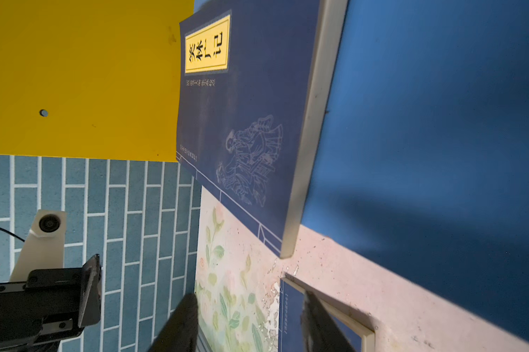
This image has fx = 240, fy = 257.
TCP vertical move in camera frame for the topmost book:
Up.
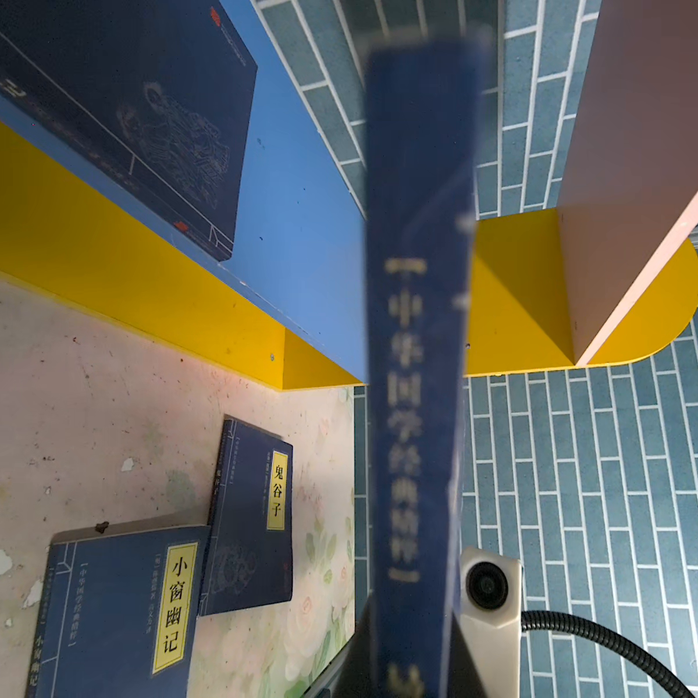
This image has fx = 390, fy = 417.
TCP vertical move in camera frame for the top navy book at x=134, y=76:
Up.
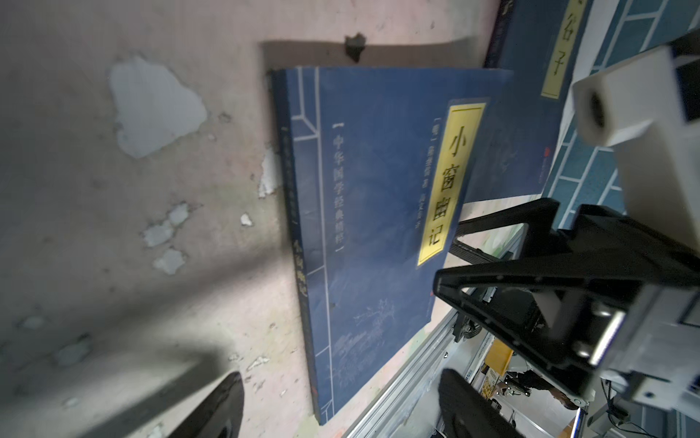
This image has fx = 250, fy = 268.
TCP vertical move in camera frame for the navy book at x=385, y=133:
Up.
